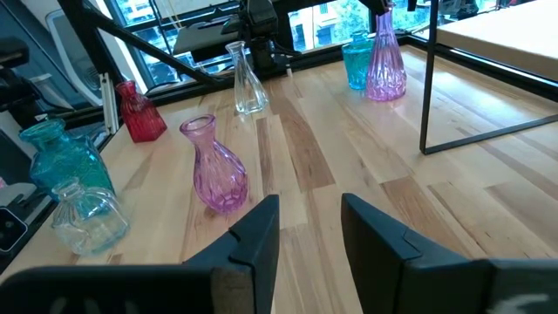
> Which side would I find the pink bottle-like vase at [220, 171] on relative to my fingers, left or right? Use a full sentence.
Relative to the end effector, the pink bottle-like vase at [220, 171] falls on the left.
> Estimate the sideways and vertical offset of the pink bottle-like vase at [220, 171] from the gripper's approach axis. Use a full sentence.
In the end effector's frame, pointing the fingers straight at the pink bottle-like vase at [220, 171] calls for a shift of 8.0 cm to the left and 6.5 cm down.
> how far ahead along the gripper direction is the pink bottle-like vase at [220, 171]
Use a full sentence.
The along-axis distance from the fingertips to the pink bottle-like vase at [220, 171] works out to 18.4 cm.
